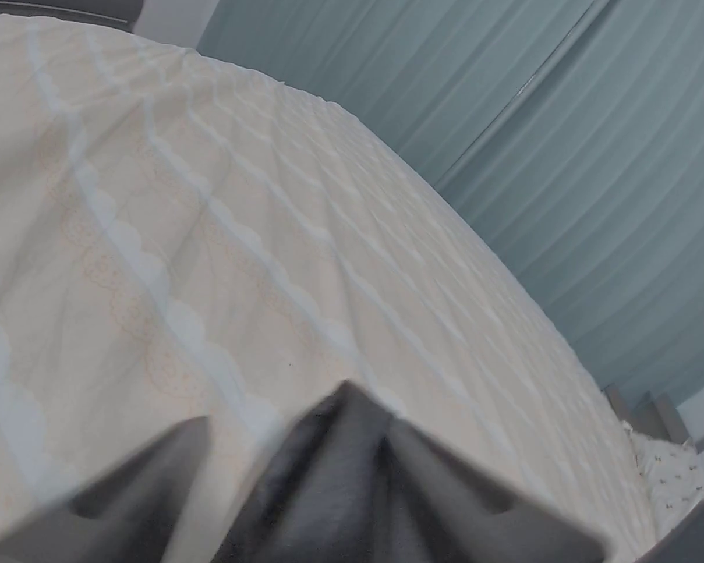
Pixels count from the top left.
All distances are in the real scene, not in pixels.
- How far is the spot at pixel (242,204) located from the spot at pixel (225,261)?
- 6.7 cm
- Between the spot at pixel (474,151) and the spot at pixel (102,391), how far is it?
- 134.1 cm
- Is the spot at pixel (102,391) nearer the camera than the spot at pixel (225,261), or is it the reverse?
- The spot at pixel (102,391)
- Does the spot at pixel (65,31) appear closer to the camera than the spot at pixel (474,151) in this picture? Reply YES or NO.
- YES
